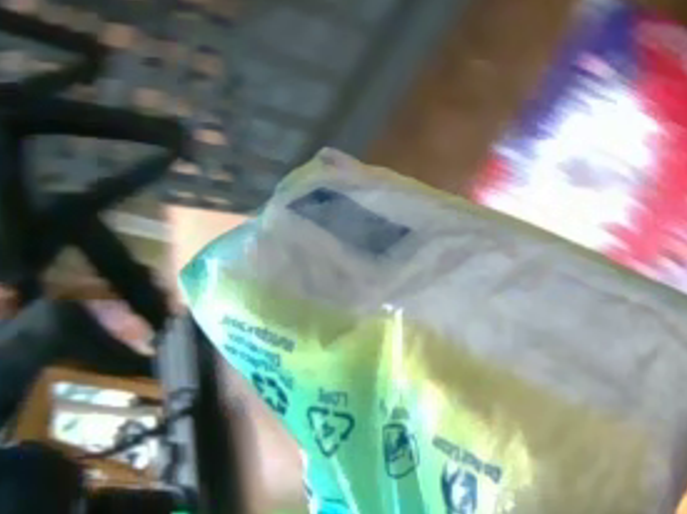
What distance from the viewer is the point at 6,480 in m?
0.525

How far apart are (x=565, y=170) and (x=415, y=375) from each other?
0.212 metres

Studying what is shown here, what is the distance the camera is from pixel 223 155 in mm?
516

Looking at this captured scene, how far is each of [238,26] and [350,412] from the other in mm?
404

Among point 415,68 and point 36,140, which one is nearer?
point 36,140

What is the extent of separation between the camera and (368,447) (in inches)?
3.10

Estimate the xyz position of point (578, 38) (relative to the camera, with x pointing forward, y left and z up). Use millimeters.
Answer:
(305, -91, 85)

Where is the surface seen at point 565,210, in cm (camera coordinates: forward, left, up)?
(26.7, -7.5, 1.6)

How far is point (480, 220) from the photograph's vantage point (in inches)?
3.66

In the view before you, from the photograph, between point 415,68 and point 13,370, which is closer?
point 415,68

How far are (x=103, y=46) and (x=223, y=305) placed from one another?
0.355 metres

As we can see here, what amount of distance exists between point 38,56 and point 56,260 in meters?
0.121

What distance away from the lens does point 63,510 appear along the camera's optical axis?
527 mm

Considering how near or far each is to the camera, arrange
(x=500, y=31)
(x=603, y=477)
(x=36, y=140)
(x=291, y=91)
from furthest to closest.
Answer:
(x=291, y=91) → (x=500, y=31) → (x=36, y=140) → (x=603, y=477)

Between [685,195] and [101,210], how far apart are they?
22.1cm

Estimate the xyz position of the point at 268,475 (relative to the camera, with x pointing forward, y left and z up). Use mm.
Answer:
(569, 49, -149)

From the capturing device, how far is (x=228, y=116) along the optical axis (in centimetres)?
49.5

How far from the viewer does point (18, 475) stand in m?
0.529

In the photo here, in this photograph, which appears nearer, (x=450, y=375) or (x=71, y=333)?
(x=450, y=375)

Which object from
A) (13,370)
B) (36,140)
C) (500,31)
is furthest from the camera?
(13,370)

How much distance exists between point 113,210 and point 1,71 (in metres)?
0.100

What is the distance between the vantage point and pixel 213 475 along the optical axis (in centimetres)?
60.9

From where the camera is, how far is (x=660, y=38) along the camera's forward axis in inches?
10.44
